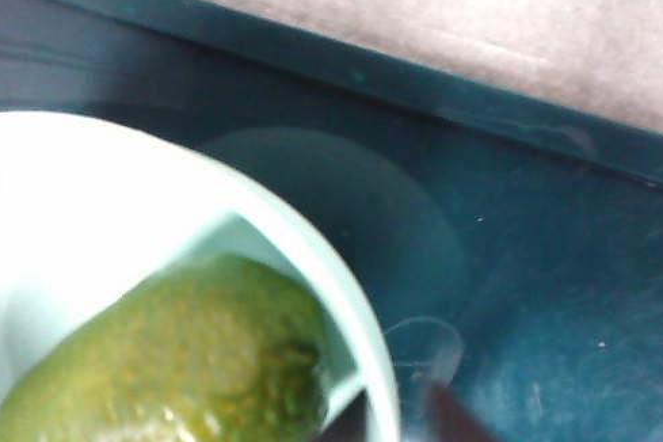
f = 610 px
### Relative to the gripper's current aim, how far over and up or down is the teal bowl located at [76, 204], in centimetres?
7.2cm to the left, 3.4cm up

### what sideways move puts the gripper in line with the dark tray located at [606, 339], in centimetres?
4.6cm to the right

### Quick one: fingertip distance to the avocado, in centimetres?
roughly 4.6cm

